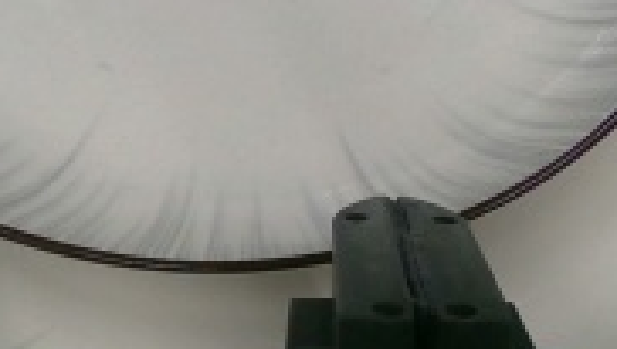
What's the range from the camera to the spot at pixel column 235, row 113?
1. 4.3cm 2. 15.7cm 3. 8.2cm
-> 2
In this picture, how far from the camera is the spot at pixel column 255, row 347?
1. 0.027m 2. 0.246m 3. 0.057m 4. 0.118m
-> 4
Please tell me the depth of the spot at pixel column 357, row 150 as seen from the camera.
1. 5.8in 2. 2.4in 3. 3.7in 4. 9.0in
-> 1
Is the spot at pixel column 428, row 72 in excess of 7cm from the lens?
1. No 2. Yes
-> 2
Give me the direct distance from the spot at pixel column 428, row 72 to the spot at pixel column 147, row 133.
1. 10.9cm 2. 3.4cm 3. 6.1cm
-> 3
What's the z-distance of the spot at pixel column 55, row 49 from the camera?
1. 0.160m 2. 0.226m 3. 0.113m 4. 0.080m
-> 1
